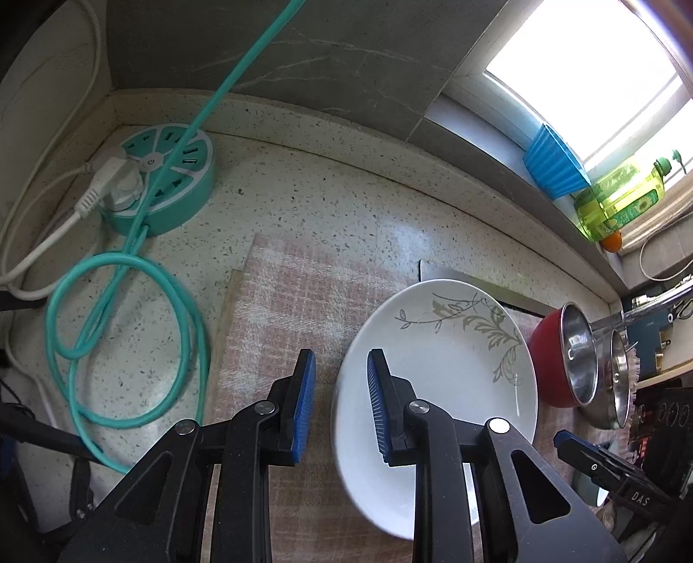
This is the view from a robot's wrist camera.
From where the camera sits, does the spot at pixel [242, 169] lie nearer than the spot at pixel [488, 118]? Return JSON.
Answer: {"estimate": true}
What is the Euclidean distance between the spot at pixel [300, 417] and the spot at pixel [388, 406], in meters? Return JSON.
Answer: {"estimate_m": 0.029}
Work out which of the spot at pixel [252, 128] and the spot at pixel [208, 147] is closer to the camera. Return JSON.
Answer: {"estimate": "spot at pixel [208, 147]"}
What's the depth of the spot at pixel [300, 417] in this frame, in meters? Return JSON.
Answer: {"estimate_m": 0.076}
